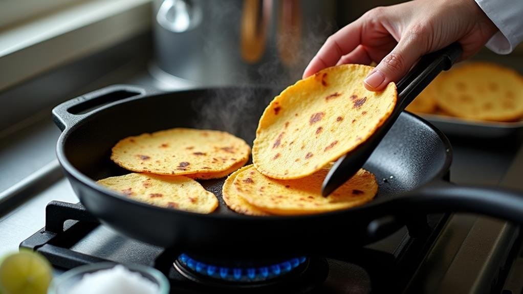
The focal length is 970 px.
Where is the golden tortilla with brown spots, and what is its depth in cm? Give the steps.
Location: (303, 192)
Endpoints: (235, 191), (376, 192)
Size in the image = sqrt((376 - 235)^2 + (192 - 191)^2) = 141 px
Actual size: about 11.1 cm
Distance from the camera = focal length * actual size / size in the image = 970 * 11.1 / 141 = 76.4 cm
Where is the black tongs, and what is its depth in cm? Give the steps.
Location: (403, 100)
Endpoints: (323, 194), (454, 43)
Size in the image = sqrt((454 - 323)^2 + (194 - 43)^2) = 200 px
Actual size: about 15.5 cm
Distance from the camera = focal length * actual size / size in the image = 970 * 15.5 / 200 = 75.2 cm
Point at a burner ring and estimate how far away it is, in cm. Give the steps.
Location: (237, 270)
Endpoints: (177, 270), (306, 266)
Size in the image = sqrt((306 - 177)^2 + (270 - 266)^2) = 129 px
Actual size: about 9.3 cm
Distance from the camera = focal length * actual size / size in the image = 970 * 9.3 / 129 = 69.9 cm
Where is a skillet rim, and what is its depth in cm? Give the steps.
Location: (194, 215)
Endpoints: (56, 155), (442, 177)
Size in the image = sqrt((442 - 56)^2 + (177 - 155)^2) = 387 px
Actual size: about 26.9 cm
Distance from the camera = focal length * actual size / size in the image = 970 * 26.9 / 387 = 67.4 cm
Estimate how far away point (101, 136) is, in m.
0.849
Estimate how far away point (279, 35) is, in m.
1.051
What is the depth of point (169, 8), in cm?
105.8
